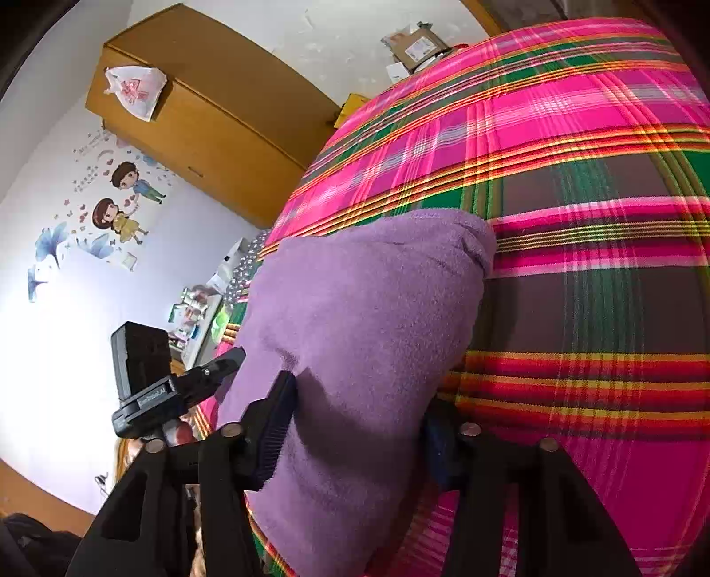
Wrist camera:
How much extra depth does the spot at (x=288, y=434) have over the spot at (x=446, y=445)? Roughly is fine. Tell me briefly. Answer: 3 centimeters behind.
